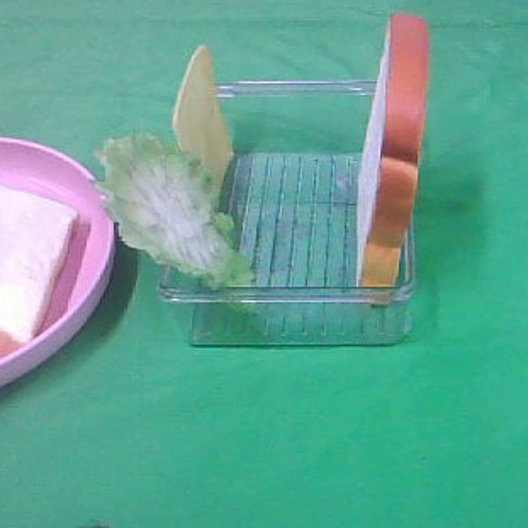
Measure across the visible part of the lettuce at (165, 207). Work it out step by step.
Actual size ≈ 8.8 cm
Edges: (129, 136), (205, 284)
Size in the image = √((205 - 129)² + (284 - 136)²) = 166 px
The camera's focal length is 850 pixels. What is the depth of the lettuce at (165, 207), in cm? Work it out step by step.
Distance from the camera = focal length × actual size / size in the image = 850 × 8.8 / 166 = 45.1 cm
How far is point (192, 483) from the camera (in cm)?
40.6
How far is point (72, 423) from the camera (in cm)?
43.1
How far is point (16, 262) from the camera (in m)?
0.478
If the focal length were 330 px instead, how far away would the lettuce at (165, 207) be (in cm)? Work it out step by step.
Distance from the camera = focal length × actual size / size in the image = 330 × 8.8 / 166 = 17.5 cm
